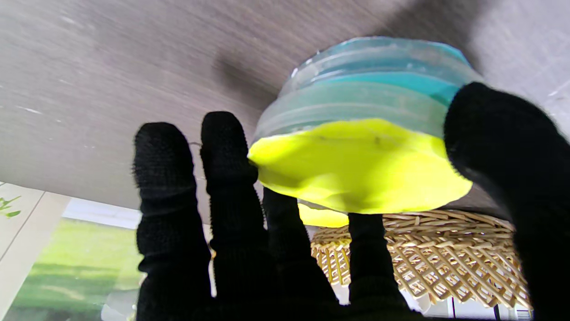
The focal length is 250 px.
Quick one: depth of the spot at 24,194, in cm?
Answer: Approximately 46.0 cm
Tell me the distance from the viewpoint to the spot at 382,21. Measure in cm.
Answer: Approximately 7.6 cm
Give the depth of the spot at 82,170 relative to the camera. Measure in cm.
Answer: Approximately 28.5 cm
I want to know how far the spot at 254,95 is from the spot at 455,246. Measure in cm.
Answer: Approximately 19.8 cm
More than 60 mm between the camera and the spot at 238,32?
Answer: Yes
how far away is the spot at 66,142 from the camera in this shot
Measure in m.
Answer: Approximately 0.207 m
